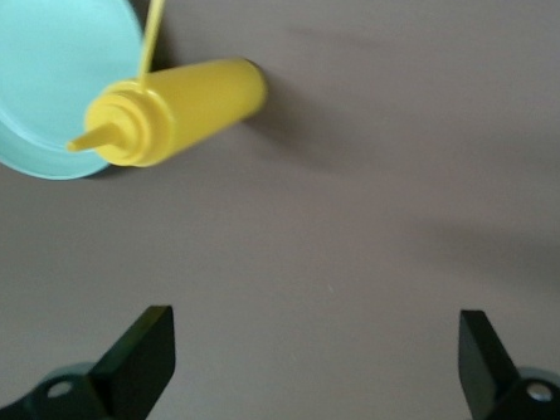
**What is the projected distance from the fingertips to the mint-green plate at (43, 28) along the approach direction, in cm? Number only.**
26

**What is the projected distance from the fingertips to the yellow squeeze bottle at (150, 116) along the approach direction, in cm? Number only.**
9

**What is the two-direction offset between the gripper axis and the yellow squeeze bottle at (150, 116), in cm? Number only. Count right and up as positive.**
(-9, 6)

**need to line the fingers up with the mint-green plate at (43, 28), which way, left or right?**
left

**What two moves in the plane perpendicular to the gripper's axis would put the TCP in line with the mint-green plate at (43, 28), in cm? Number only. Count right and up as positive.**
(-24, 13)

